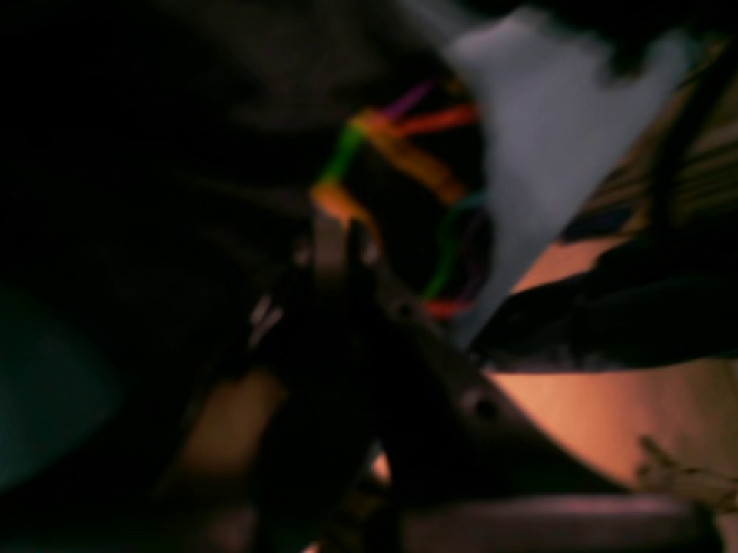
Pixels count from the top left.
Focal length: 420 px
the surface at 467,326 range from camera: 24.9 centimetres
true distance the surface at 589,443 to the surface at 441,259: 179.1 centimetres
deeper object, the surface at 441,259 vs the surface at 589,443: the surface at 589,443
the surface at 39,375 depth: 13.5 centimetres
closer to viewer the surface at 37,413 vs the surface at 590,233: the surface at 37,413
the surface at 536,331 z-depth: 112.6 centimetres
